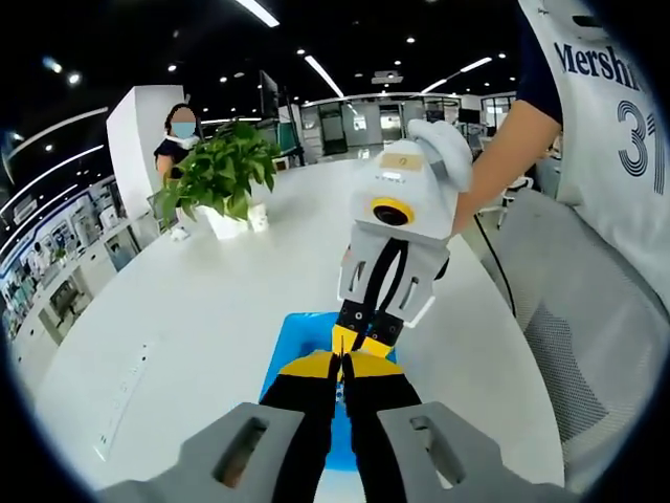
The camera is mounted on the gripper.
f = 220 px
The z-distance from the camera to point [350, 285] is 18 cm.
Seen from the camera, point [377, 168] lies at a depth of 12 cm.
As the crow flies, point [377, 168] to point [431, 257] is 8 cm.
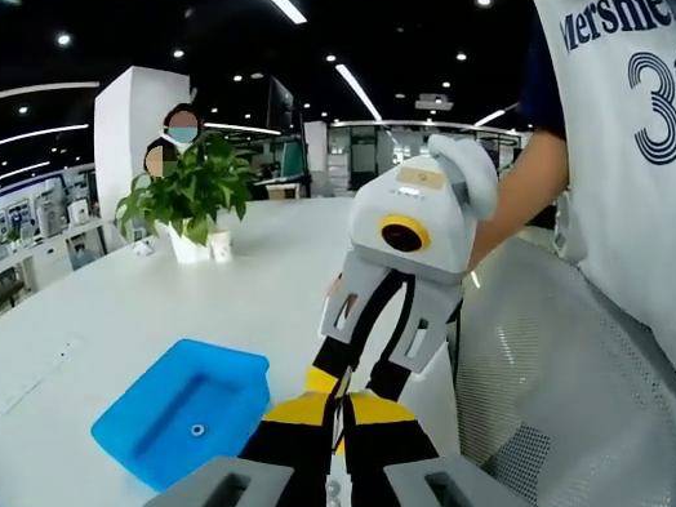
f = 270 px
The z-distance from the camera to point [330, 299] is 18 cm.
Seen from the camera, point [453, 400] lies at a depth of 24 cm.
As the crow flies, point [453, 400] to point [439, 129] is 591 cm.
